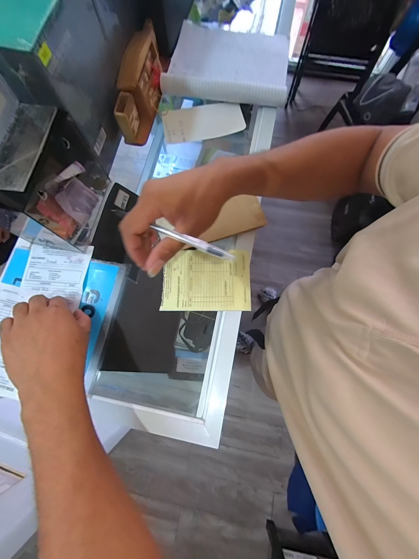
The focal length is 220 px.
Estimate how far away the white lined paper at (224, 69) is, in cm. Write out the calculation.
Endpoints: (161, 75), (287, 93)
Real span ~ 26.8 cm
Apparent span = sqrt((287 - 161)**2 + (93 - 75)**2) = 127 px
Distance = focal length * real span / apparent span = 220 * 26.8 / 127 = 46.4 cm
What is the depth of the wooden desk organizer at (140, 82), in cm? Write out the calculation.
Endpoints: (147, 19), (133, 145)
Real span ~ 24.3 cm
Apparent span = sqrt((147 - 133)**2 + (145 - 19)**2) = 127 px
Distance = focal length * real span / apparent span = 220 * 24.3 / 127 = 42.1 cm
